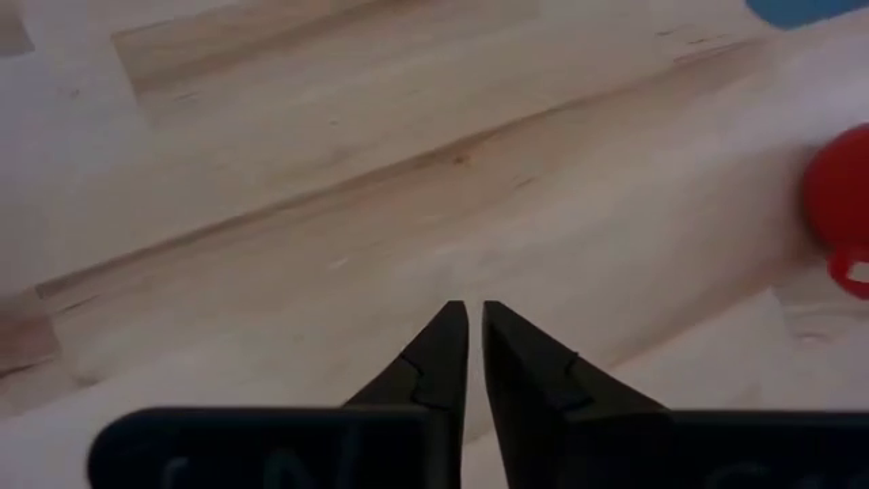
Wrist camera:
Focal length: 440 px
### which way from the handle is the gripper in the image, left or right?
Left

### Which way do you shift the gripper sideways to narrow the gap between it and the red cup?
Right

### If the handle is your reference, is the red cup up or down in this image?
Up

